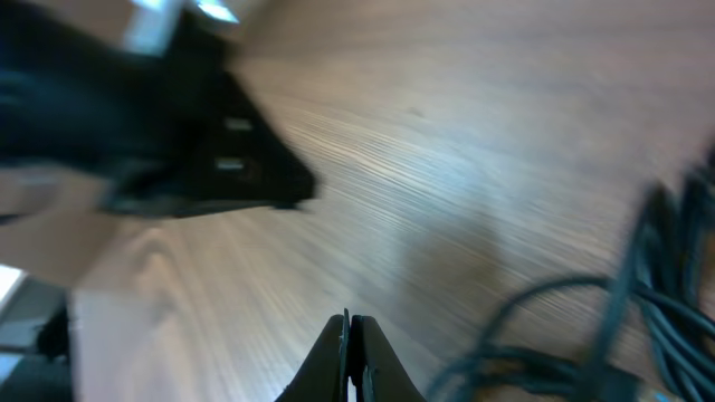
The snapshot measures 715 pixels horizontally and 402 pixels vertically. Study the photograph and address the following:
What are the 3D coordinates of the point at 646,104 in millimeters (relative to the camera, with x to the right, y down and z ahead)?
(162, -53, 199)

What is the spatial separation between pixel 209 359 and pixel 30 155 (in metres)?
0.26

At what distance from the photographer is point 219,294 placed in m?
0.36

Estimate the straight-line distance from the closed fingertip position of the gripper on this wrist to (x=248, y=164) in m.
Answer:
0.10

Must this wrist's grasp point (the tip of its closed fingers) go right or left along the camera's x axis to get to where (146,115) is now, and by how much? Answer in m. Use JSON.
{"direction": "left", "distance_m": 0.078}

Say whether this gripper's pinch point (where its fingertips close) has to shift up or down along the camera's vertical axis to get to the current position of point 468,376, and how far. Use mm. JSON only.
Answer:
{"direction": "down", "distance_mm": 60}

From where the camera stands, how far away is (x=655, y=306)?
0.521 ft

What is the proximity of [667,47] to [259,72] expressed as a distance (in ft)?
1.59

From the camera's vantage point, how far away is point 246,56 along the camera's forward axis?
61.9cm

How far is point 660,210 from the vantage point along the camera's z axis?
6.85 inches

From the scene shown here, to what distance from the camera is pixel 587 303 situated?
17.6 cm

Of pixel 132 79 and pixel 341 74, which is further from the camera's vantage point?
pixel 341 74

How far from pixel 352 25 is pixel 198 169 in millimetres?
360

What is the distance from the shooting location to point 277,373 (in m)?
0.27

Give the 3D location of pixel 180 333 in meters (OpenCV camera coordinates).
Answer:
(-0.180, 0.138, 0.374)

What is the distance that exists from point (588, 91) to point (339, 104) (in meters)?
0.23

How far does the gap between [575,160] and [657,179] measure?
0.129 feet

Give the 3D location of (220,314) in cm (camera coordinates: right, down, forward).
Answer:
(-12.8, 11.0, 34.8)

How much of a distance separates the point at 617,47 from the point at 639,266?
0.14 m

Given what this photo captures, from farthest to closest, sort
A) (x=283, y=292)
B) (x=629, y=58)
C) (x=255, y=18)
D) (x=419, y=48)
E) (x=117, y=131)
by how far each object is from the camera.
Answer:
(x=255, y=18) → (x=419, y=48) → (x=283, y=292) → (x=629, y=58) → (x=117, y=131)

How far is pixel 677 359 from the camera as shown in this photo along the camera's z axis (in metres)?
0.15

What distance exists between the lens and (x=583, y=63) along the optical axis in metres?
0.23

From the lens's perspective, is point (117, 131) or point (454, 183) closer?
point (117, 131)

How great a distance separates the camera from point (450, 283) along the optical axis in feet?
0.73

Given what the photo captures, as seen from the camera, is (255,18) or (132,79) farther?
(255,18)

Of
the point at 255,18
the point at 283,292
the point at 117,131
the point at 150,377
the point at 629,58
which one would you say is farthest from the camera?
the point at 255,18

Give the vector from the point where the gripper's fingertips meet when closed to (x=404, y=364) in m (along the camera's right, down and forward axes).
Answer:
(0.031, 0.064, 0.122)
